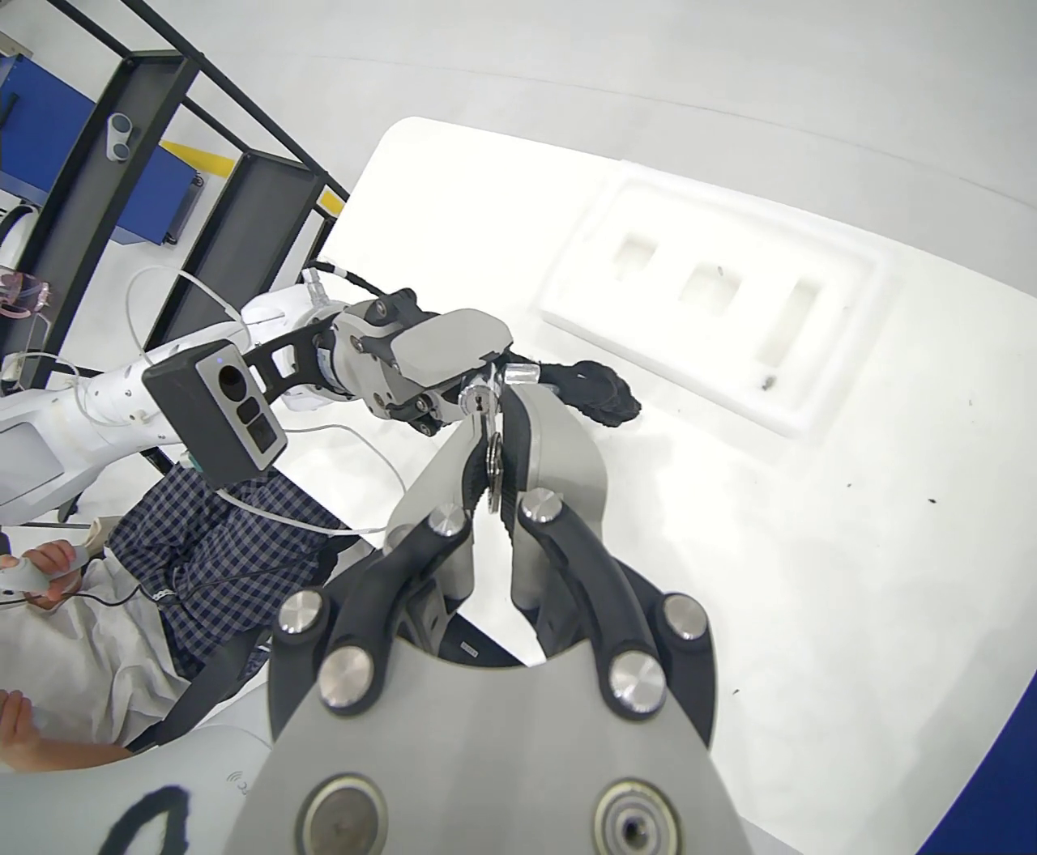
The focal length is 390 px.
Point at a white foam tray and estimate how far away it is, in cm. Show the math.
Location: (584, 267)
Edge pixels: (673, 382), (759, 200)
Size in the image = √((759 - 673)² + (382 - 200)²) = 201 px
True size ≈ 22.1 cm
Distance from the camera = focal length × true size / size in the image = 390 × 22.1 / 201 = 42.9 cm
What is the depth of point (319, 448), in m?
0.568
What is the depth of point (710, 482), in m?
0.409
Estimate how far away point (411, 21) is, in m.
1.474
